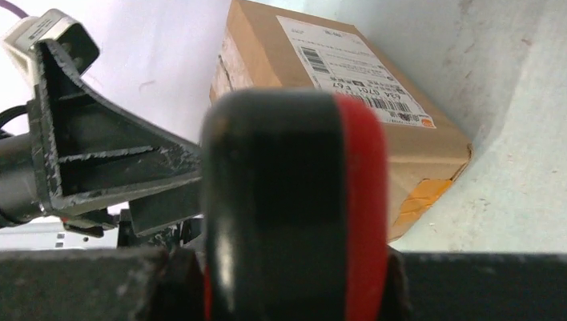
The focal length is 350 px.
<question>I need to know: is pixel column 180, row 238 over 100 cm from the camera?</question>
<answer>No.</answer>
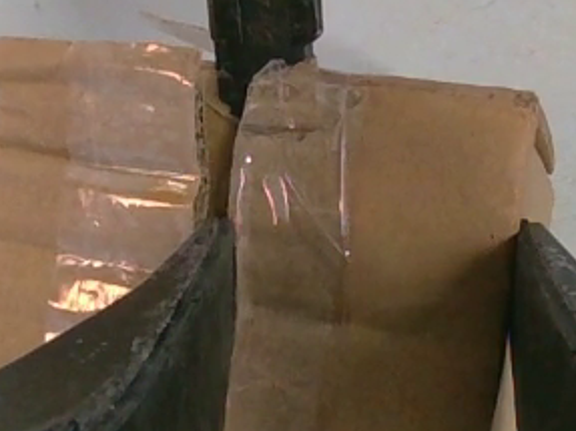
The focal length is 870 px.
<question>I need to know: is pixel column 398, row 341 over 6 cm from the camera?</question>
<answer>Yes.</answer>
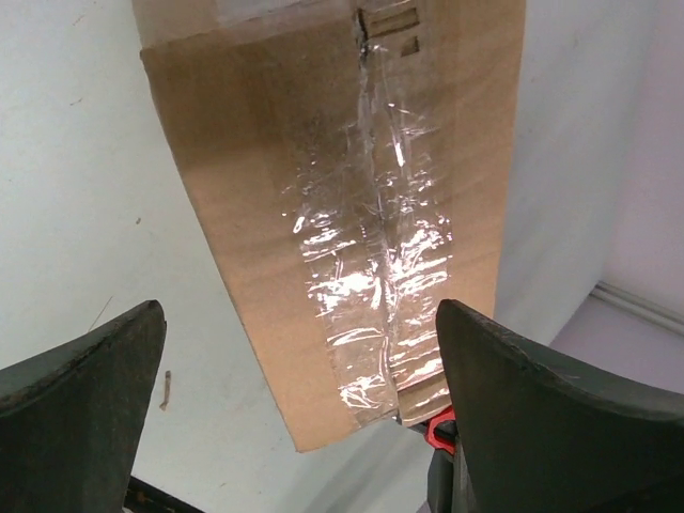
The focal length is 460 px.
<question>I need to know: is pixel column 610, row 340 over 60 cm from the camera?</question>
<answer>Yes.</answer>
